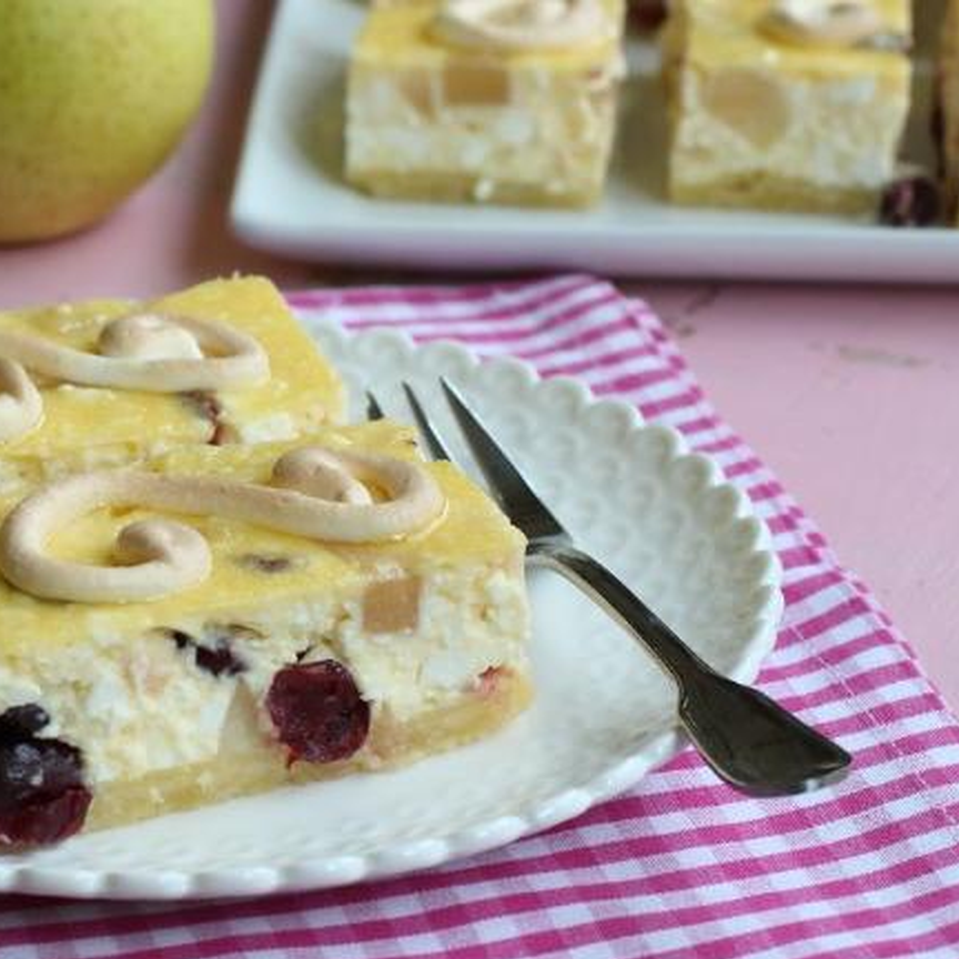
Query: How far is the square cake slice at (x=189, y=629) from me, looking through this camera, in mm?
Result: 571 millimeters
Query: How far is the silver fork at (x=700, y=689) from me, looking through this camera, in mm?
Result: 580 millimeters
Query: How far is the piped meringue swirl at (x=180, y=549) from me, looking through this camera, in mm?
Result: 577 millimeters
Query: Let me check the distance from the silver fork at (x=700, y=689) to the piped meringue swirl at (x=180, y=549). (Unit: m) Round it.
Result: 0.08 meters
